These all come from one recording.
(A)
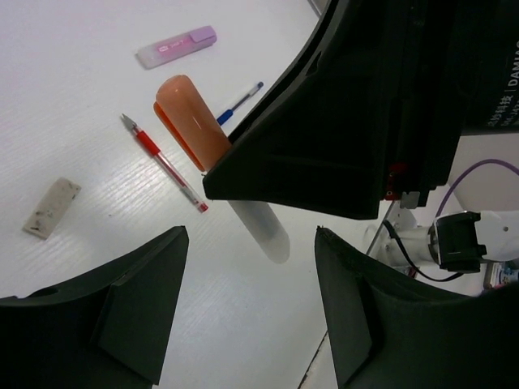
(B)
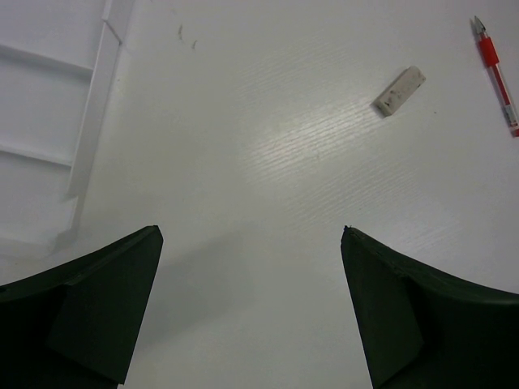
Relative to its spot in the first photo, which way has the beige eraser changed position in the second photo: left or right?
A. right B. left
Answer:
A. right
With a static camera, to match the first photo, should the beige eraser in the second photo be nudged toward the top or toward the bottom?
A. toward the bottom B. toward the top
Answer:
A. toward the bottom
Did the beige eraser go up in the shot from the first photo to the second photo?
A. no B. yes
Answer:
B. yes
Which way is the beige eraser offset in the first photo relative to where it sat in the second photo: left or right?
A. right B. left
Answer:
B. left
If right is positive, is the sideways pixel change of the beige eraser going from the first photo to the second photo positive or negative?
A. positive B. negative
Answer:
A. positive
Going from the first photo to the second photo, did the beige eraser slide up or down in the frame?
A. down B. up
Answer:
B. up
